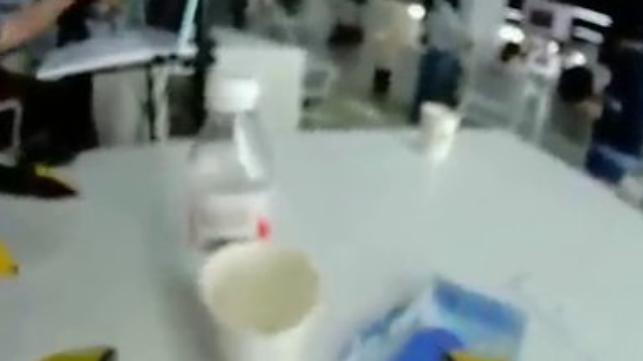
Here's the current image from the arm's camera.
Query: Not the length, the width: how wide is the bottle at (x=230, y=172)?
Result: Maybe 5.0 centimeters.
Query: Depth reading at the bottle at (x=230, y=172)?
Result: Around 21.0 centimeters.
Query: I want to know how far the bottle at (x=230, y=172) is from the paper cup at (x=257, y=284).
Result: Around 7.6 centimeters, point to point.
